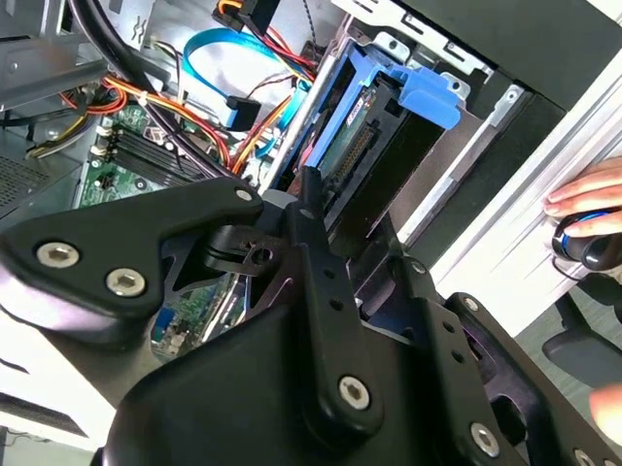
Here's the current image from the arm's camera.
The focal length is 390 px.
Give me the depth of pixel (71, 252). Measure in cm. 6.8 centimetres
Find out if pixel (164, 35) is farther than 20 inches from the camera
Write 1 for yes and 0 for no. 0
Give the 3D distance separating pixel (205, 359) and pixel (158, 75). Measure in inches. 12.7 inches
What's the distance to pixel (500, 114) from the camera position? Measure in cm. 17.8 centimetres
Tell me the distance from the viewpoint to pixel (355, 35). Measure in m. 0.179 metres
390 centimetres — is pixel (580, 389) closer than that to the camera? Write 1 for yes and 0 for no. 1
